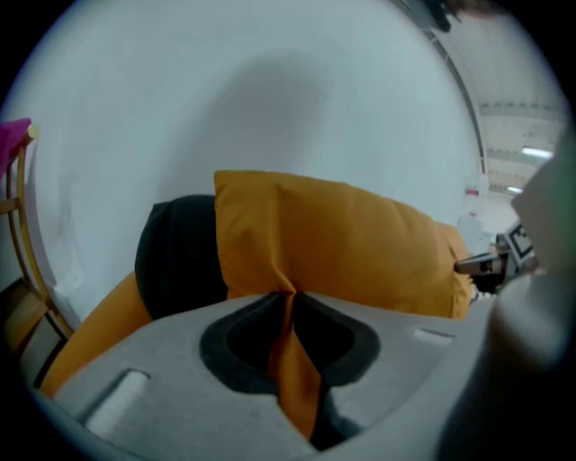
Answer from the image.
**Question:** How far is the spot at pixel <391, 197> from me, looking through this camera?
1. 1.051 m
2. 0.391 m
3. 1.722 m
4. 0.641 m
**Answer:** 2

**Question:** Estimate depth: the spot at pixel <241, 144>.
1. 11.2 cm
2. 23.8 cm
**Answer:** 2

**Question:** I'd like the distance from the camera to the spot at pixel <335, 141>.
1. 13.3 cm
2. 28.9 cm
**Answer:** 2

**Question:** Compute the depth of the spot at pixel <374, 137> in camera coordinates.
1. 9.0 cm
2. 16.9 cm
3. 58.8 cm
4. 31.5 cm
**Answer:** 4

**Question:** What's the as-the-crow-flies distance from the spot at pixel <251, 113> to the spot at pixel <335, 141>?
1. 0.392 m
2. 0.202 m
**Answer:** 2

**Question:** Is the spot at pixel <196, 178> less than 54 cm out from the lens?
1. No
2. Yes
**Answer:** 2

